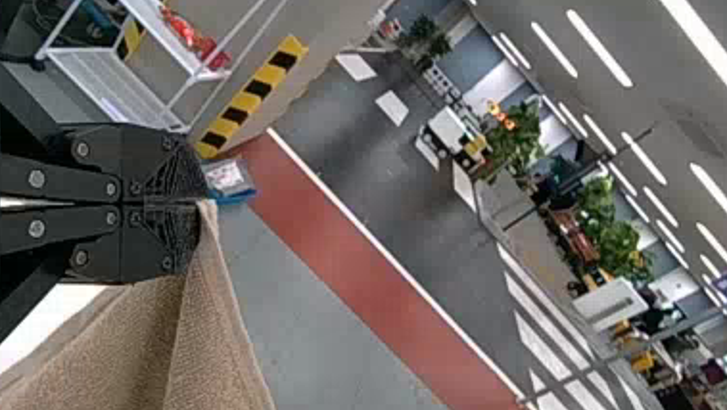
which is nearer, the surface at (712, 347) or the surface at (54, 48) surface at (54, 48)
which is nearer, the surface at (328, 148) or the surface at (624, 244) surface at (328, 148)
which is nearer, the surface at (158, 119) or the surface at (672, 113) surface at (158, 119)
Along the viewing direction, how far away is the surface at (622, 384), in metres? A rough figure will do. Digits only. 6.4
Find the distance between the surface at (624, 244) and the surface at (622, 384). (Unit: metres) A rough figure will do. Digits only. 2.5
